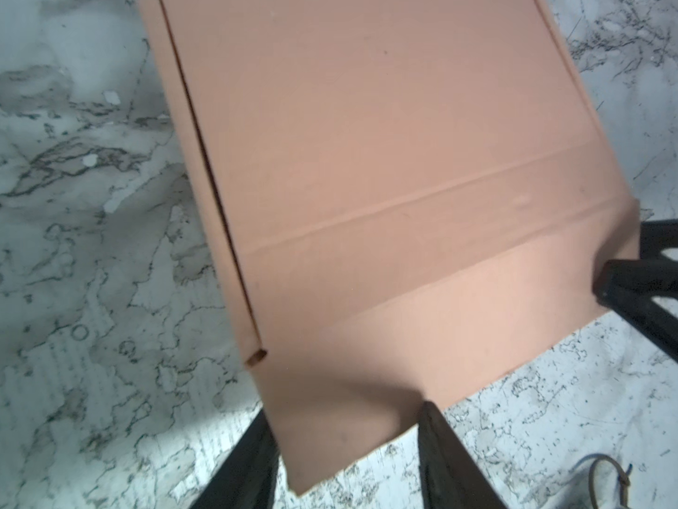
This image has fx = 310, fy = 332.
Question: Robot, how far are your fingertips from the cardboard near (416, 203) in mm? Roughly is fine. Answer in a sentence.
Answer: The fingertips are 64 millimetres from the cardboard.

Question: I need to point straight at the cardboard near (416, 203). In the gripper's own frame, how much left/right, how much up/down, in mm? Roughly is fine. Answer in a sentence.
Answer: Move the gripper 21 millimetres to the right and 56 millimetres up.

